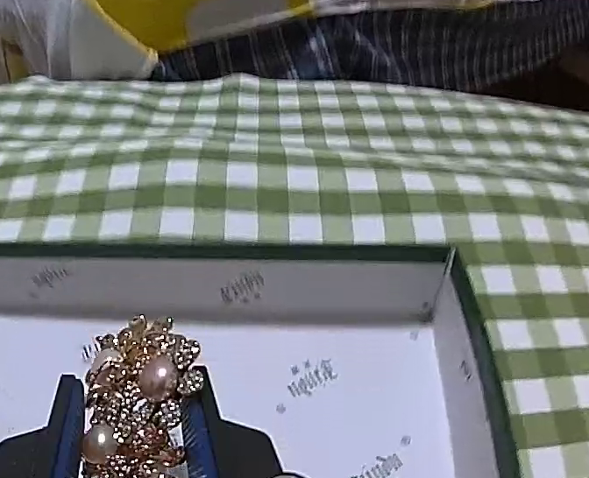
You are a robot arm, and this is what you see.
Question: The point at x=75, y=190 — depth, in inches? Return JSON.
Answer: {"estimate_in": 9.7}

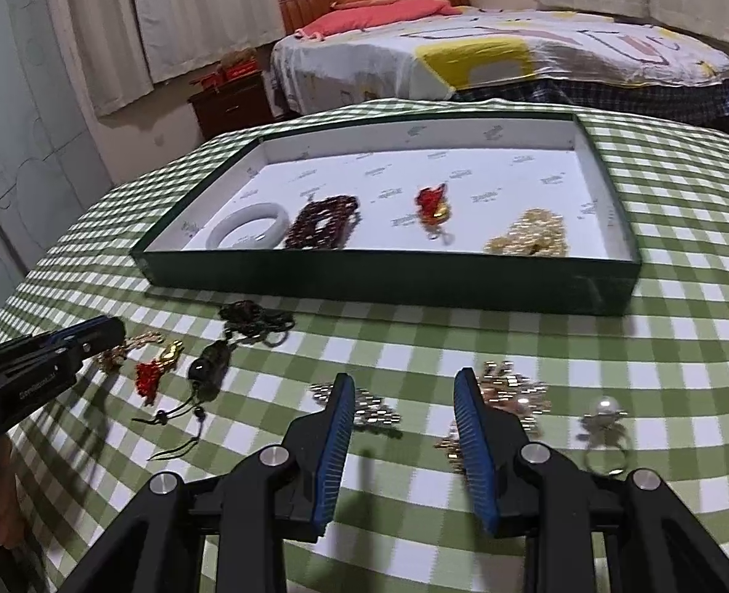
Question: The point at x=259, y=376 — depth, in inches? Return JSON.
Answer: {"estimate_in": 7.1}

